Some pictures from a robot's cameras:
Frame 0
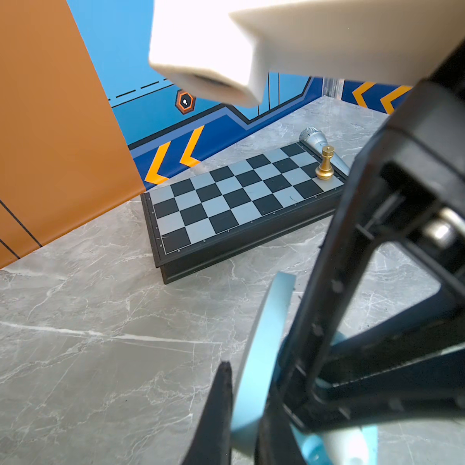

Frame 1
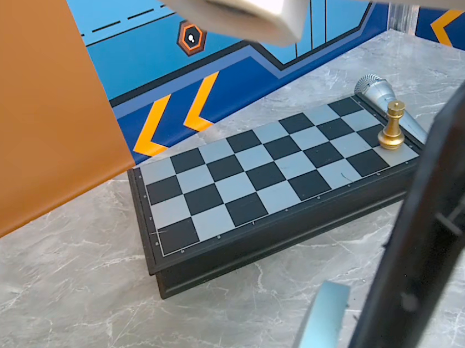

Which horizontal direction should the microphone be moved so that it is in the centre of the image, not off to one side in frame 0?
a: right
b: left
b
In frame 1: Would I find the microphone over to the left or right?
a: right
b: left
a
